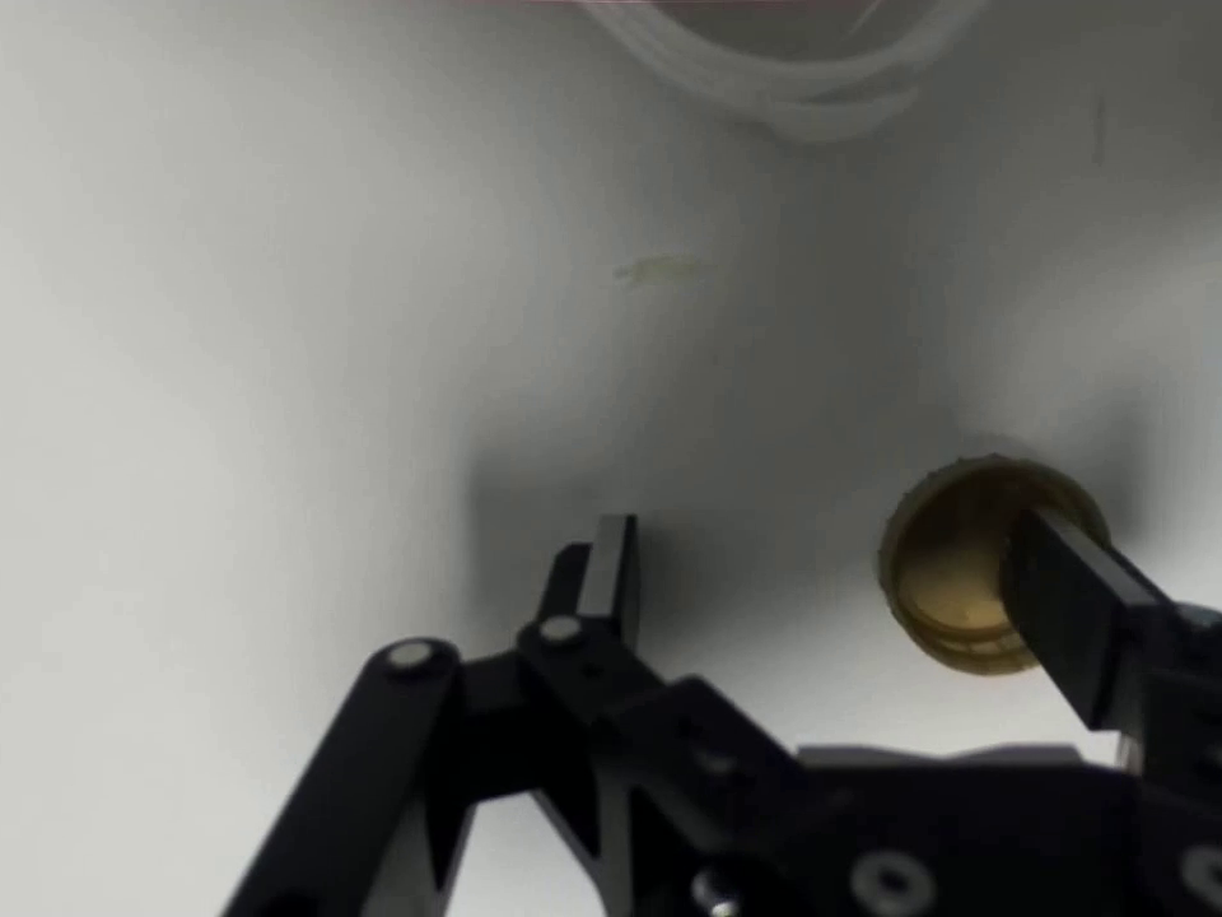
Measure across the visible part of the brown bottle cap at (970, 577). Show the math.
Physical span ≈ 4.1 cm
Edge pixels: (924, 651), (1042, 464)
Span in the image = √((1042 - 924)² + (651 - 464)²) = 221 px
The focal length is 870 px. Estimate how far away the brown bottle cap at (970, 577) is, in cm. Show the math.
Depth = focal length × physical span / span in the image = 870 × 4.1 / 221 = 16.1 cm
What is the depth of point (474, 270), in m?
0.15
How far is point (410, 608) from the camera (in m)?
0.16
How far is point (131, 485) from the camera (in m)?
0.15
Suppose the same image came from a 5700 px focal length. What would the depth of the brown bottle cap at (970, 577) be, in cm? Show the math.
Depth = focal length × physical span / span in the image = 5700 × 4.1 / 221 = 105.7 cm
